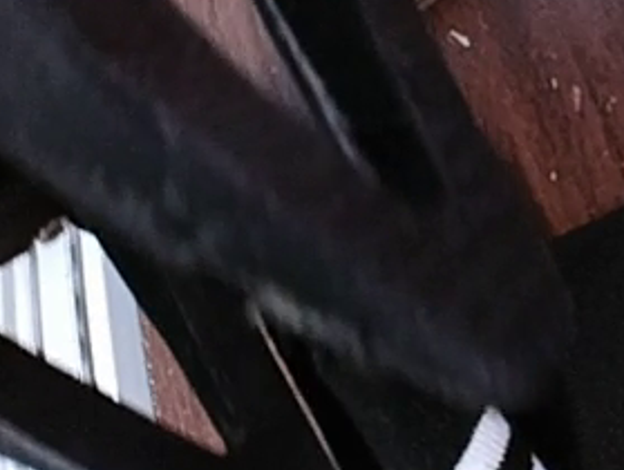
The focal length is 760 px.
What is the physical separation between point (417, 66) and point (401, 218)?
0.058 ft

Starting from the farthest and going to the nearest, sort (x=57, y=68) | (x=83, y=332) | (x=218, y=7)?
(x=83, y=332)
(x=218, y=7)
(x=57, y=68)

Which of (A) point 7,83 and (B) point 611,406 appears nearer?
(A) point 7,83

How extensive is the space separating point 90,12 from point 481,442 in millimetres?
66

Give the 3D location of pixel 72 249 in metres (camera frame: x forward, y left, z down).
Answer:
(0.215, 0.070, 0.004)

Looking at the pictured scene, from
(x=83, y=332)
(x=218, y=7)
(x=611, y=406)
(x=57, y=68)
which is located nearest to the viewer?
(x=57, y=68)

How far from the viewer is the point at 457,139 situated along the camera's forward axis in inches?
2.53

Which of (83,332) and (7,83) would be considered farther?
(83,332)

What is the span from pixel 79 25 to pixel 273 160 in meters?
0.015

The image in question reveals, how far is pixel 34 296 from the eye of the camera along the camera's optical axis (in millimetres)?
230

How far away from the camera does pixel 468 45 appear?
122 millimetres

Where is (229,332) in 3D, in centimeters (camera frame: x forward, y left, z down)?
(9.3, 1.0, 1.2)

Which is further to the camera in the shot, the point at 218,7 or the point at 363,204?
the point at 218,7

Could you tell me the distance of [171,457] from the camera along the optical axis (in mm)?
72

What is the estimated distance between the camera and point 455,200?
6.1cm

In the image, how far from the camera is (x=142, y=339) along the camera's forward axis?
7.06 inches

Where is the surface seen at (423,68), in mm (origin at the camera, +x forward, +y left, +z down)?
(66, -10, -15)

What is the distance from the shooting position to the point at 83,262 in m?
0.207

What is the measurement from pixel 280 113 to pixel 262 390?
0.044 meters

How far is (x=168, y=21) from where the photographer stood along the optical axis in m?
0.048

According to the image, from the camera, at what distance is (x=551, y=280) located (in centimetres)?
6.3
